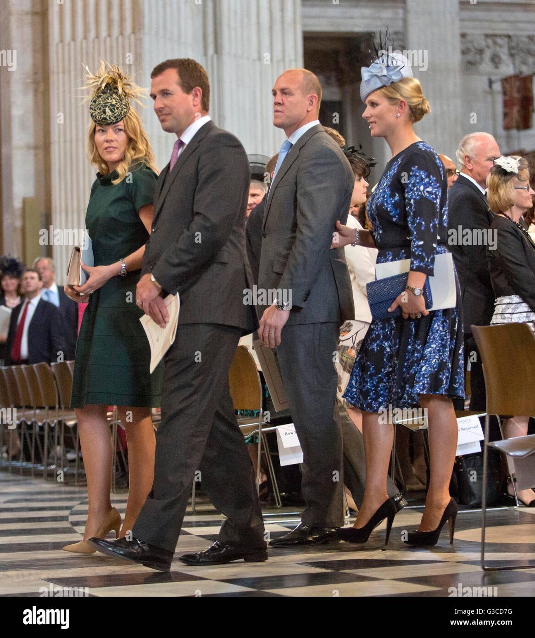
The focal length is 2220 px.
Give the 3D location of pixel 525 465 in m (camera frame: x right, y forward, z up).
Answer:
(0.90, 7.76, -0.51)

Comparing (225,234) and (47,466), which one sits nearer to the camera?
(225,234)

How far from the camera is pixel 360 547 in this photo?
324 inches

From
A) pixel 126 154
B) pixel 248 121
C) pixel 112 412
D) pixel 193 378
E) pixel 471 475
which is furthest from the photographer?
pixel 248 121

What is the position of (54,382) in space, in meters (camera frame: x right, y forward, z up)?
(-1.59, 16.53, -0.47)

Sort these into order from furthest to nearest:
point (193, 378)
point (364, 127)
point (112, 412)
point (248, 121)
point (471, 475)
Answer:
point (364, 127) → point (248, 121) → point (112, 412) → point (471, 475) → point (193, 378)

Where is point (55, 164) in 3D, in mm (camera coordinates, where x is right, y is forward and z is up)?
(-2237, 23391, 1632)

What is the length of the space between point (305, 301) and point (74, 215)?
15.2m

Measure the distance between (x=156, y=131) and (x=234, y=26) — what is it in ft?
6.74

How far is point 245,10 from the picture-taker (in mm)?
22516

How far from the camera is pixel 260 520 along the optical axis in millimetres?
7703

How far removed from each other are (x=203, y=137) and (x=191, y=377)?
87 centimetres

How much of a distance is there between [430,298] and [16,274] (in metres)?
15.0

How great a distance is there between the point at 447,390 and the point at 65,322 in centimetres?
1255

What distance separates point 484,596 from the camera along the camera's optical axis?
5.96m

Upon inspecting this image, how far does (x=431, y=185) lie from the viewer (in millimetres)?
8141

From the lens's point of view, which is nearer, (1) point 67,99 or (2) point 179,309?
(2) point 179,309

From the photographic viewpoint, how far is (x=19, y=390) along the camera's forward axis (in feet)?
60.4

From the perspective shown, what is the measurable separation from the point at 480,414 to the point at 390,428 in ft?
10.2

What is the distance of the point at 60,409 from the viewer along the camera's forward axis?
17984 mm

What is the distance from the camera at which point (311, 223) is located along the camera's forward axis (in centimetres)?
816

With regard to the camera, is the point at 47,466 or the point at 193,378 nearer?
the point at 193,378

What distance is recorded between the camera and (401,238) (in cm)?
834
